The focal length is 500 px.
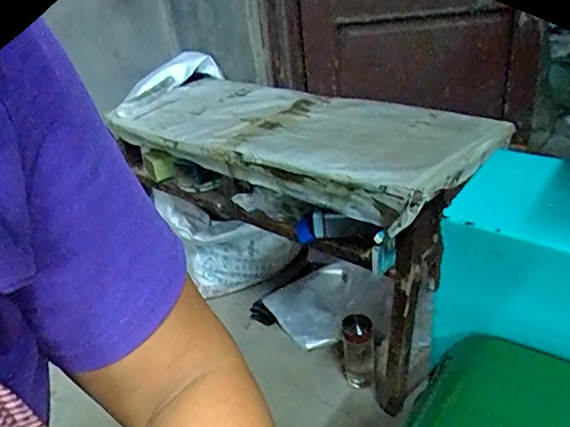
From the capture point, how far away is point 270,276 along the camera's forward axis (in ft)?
4.81

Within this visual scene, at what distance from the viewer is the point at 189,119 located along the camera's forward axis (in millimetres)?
1283

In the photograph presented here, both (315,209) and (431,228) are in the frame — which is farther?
(315,209)

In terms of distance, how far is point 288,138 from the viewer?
1.09 m

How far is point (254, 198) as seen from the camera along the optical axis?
108.4cm

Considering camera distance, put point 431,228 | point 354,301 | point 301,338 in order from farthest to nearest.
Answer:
point 354,301
point 301,338
point 431,228

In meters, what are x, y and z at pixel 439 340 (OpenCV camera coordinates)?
(0.128, 0.105, 0.416)

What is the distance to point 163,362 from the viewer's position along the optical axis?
0.26 meters

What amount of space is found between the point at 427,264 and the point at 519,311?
1.792 feet

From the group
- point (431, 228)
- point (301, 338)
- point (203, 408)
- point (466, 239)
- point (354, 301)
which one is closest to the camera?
point (203, 408)

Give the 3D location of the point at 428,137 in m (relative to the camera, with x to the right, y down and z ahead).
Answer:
(0.292, -0.155, 1.022)

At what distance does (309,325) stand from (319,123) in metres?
0.54

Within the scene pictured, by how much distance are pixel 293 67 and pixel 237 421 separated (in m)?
1.40

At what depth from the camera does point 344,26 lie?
154.7cm

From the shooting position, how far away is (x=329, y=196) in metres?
0.91

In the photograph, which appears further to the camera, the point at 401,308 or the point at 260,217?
the point at 260,217

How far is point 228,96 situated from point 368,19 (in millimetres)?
459

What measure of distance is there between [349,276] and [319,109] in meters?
0.50

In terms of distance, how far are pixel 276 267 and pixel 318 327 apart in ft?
0.76

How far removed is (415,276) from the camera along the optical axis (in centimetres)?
92.0

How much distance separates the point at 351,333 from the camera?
1.13 m

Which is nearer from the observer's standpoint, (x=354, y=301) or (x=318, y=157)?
(x=318, y=157)

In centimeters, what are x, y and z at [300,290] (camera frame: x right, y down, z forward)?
(4.7, 22.8, 148.1)
